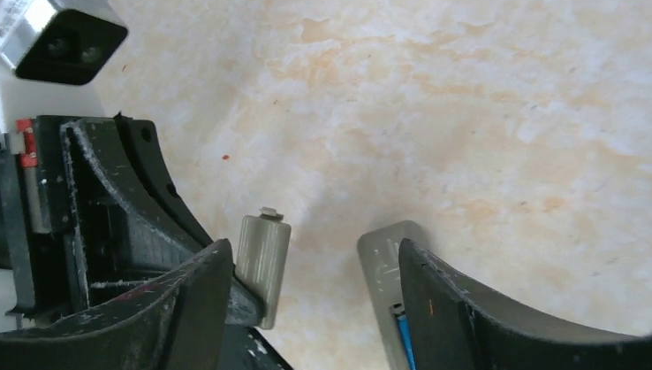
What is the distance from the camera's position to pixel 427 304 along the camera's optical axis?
0.359ft

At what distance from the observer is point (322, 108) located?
0.35 metres

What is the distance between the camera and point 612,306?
229 mm

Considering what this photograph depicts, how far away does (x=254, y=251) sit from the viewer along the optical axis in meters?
0.18

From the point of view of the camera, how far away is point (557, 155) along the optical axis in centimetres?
26.5

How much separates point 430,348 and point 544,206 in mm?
197

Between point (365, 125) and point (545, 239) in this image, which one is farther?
point (365, 125)

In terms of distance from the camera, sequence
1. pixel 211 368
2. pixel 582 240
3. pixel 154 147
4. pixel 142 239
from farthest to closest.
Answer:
pixel 582 240 > pixel 154 147 > pixel 142 239 > pixel 211 368

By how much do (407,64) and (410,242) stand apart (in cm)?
23.1

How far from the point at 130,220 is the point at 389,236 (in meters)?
0.17

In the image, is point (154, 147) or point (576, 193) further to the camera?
point (576, 193)

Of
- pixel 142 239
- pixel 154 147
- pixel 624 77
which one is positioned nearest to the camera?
pixel 142 239

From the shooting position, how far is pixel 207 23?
1.432 feet

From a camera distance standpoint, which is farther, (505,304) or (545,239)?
(545,239)

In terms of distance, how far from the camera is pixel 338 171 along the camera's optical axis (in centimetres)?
32.2

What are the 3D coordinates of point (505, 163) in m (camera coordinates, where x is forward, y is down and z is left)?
(0.276, -0.016, -0.130)

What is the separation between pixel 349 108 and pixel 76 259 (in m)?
0.23

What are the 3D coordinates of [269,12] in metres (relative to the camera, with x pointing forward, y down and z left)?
(0.406, -0.181, 0.060)

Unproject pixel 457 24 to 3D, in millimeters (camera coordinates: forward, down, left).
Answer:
(324, -135, -111)

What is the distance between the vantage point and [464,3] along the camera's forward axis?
0.33 metres

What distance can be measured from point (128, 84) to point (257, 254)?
373 millimetres

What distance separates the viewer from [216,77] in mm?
406

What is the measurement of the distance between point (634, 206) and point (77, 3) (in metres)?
0.33
